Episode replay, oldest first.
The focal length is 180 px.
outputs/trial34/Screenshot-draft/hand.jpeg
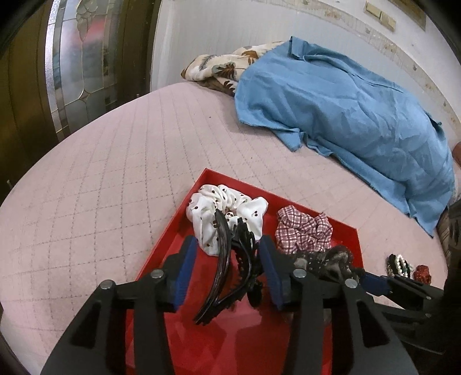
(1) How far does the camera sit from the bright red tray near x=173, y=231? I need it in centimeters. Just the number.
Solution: 16.6
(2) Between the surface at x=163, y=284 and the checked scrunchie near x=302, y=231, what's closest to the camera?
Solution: surface at x=163, y=284
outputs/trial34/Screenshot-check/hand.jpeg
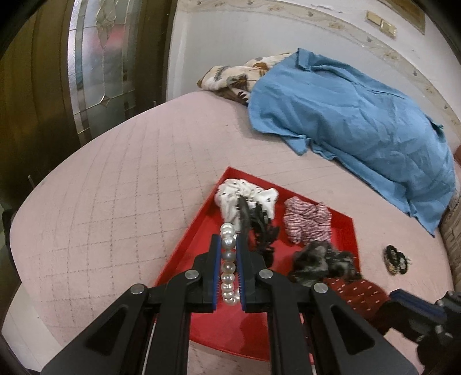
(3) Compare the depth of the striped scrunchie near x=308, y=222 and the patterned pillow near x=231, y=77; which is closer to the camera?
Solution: striped scrunchie
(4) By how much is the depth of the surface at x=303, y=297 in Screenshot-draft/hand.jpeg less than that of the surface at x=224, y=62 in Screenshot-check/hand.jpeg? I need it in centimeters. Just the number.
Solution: 68.9
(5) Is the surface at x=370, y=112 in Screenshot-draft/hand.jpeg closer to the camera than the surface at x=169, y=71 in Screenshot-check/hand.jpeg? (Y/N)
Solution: Y
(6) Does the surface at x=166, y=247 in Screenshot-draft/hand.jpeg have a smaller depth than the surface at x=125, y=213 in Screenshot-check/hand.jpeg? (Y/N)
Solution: Y
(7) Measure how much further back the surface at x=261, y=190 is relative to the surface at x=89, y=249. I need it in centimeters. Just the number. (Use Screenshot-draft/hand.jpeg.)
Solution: 7.3
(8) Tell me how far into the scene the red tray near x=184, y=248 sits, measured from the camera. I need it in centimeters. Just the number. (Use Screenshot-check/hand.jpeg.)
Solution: 18.4
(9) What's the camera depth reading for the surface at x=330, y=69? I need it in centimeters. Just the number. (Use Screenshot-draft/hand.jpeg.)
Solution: 45.1
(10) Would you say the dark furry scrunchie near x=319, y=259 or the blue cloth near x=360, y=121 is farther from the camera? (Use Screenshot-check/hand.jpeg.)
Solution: blue cloth
